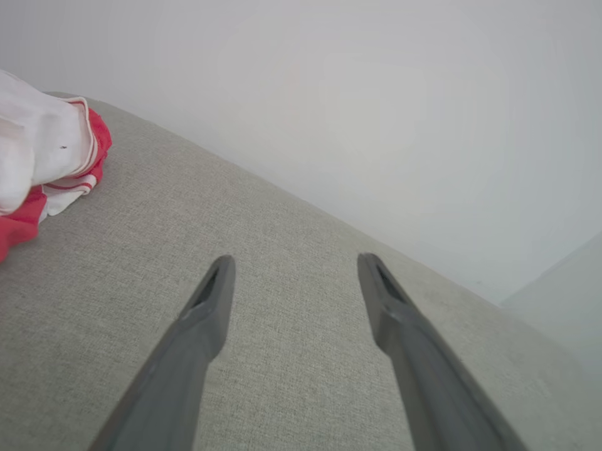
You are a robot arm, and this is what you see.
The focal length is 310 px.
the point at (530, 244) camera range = 71.9 cm.
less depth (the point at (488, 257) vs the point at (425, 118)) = The point at (425, 118).
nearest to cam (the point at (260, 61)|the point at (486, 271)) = The point at (260, 61).
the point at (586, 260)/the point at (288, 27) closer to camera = The point at (288, 27).
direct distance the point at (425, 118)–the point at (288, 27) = 28.2 cm.
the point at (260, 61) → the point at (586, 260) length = 85.9 cm.
